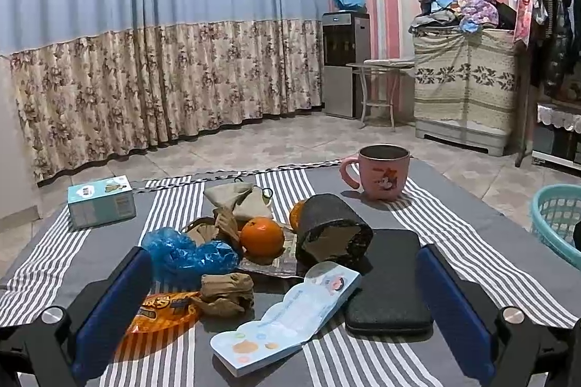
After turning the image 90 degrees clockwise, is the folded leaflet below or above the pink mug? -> Above.
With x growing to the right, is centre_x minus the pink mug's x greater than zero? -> No.
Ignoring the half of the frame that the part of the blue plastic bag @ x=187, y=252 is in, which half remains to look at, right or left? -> Right.
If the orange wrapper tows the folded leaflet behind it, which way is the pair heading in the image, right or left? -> Left.
